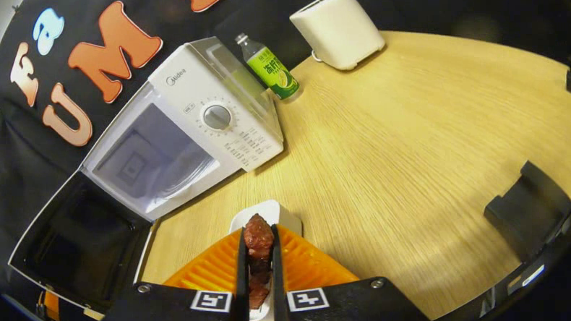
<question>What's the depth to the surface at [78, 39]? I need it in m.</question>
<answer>0.459 meters</answer>
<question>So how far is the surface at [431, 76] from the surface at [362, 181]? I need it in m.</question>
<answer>0.213 meters</answer>
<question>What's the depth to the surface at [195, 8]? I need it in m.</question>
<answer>0.522 meters</answer>
